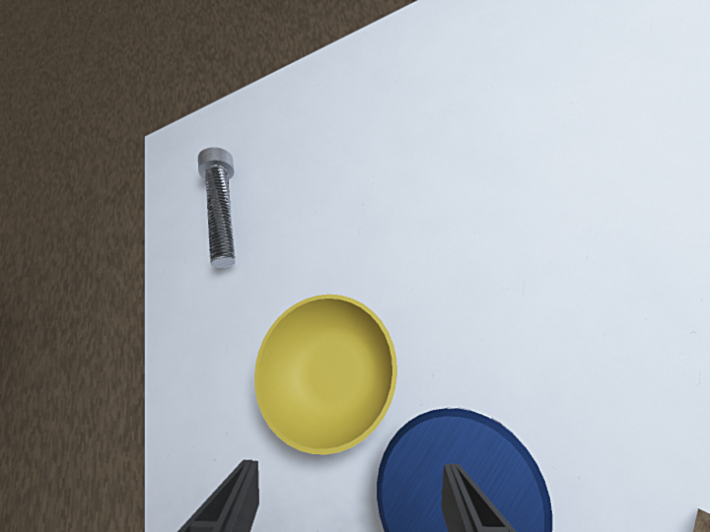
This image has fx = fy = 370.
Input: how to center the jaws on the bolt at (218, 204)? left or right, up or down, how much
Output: Left by 116 millimetres and up by 91 millimetres
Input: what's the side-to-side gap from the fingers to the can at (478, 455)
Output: Right by 63 millimetres
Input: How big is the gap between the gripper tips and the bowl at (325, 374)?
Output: 135 millimetres
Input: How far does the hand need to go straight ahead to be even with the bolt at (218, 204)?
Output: 210 millimetres
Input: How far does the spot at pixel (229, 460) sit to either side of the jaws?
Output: Left by 88 millimetres
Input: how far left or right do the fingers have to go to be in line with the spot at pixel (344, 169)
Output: Left by 8 millimetres
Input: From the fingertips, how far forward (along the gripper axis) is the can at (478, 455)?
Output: 58 millimetres
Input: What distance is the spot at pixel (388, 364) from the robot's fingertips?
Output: 111 millimetres
